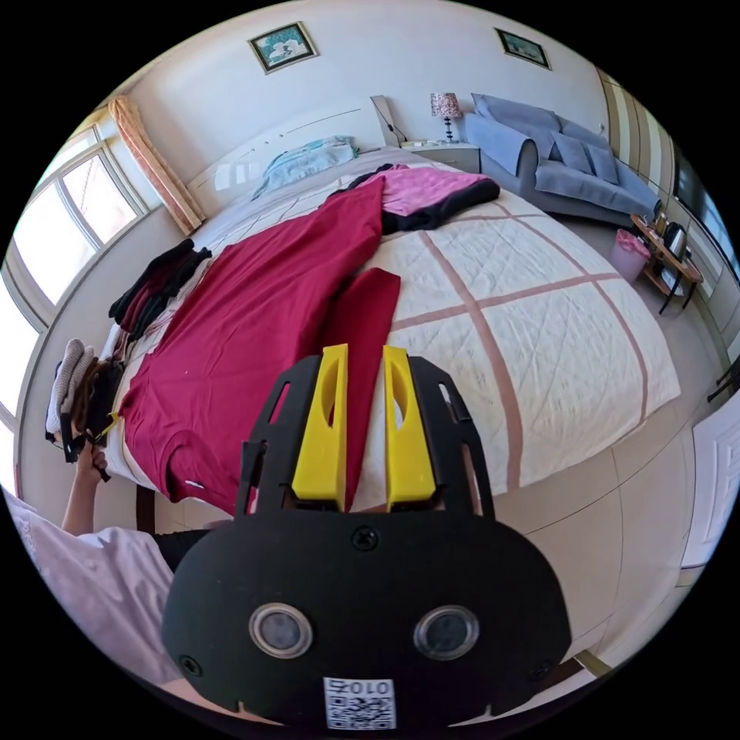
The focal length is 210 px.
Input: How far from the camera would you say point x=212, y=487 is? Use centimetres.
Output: 21.8 centimetres
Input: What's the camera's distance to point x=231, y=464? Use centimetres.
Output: 20.7 centimetres
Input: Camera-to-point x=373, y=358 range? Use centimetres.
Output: 20.3 centimetres
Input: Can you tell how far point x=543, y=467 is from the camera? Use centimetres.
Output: 15.0 centimetres
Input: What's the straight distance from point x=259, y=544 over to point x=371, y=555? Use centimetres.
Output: 2.8 centimetres
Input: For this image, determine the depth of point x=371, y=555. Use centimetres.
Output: 4.1 centimetres
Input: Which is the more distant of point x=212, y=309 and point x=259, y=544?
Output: point x=212, y=309
